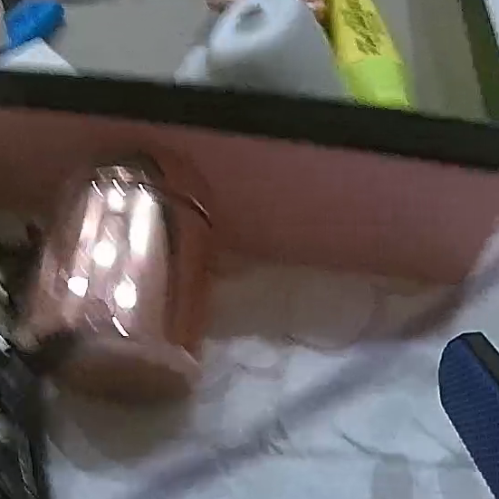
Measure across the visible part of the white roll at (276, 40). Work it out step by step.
Physical size ~ 3.4 cm
Opposite edges: (211, 33), (330, 46)
Apparent size = sqrt((330 - 211)**2 + (46 - 33)**2) = 120 px
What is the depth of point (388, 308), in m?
0.146
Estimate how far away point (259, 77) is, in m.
0.144
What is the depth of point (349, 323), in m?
0.144
